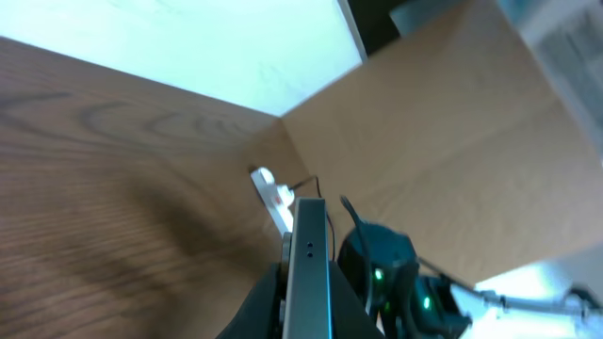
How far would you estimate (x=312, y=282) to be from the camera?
0.251 ft

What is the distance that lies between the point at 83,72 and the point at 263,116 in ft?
1.997

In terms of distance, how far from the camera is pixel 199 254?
45.2 centimetres

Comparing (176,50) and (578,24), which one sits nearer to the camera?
(176,50)

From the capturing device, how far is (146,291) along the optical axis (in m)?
0.350

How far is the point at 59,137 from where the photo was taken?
0.351m

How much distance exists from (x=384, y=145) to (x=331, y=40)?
0.397 meters

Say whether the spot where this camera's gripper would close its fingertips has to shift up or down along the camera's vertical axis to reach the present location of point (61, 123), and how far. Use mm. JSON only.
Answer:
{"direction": "up", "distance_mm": 89}

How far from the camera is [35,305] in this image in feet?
0.842

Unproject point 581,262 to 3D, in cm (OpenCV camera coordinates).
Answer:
(221.2, 73.6, 241.4)

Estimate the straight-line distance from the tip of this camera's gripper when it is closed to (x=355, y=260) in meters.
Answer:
0.200

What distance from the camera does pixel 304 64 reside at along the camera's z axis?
837 millimetres

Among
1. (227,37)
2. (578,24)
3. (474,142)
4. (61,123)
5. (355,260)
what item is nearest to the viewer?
(355,260)

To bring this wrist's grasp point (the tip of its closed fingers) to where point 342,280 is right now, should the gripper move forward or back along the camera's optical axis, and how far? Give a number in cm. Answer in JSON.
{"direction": "back", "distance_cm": 1.7}

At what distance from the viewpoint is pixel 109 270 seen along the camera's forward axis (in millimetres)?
325

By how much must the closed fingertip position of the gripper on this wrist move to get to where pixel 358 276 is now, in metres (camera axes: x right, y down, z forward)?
(0.051, 0.065, 0.187)

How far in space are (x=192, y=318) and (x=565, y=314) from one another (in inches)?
17.64

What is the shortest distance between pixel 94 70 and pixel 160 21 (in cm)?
12.3

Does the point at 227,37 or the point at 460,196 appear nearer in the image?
the point at 227,37

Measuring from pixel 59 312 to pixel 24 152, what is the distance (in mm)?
165

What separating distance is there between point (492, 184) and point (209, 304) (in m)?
0.865

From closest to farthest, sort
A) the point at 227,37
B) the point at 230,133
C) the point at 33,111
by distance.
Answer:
1. the point at 33,111
2. the point at 227,37
3. the point at 230,133

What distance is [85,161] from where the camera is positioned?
0.364 meters

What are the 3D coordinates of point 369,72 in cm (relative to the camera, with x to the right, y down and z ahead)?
(22.1, -32.9, 102.8)

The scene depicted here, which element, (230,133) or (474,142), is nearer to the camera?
(230,133)

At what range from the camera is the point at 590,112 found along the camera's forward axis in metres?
2.558

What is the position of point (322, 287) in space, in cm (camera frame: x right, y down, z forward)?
(0.5, 2.9, 7.5)
